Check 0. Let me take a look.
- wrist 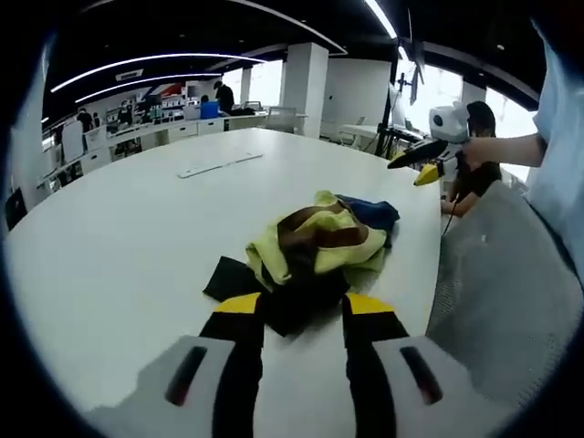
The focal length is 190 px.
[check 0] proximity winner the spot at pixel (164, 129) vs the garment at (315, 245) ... the garment at (315, 245)
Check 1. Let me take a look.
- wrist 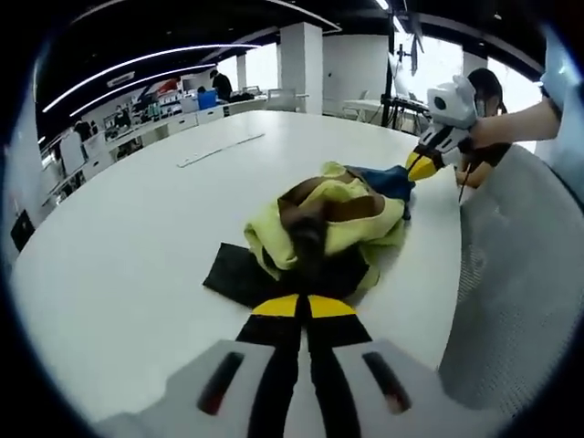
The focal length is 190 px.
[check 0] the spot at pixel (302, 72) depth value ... 3.48 m
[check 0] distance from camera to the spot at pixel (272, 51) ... 3.83 m
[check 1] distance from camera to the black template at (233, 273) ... 0.17 m
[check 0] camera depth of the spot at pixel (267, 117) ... 2.85 m
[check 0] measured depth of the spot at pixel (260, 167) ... 0.52 m
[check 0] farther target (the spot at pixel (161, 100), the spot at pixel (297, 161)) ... the spot at pixel (161, 100)
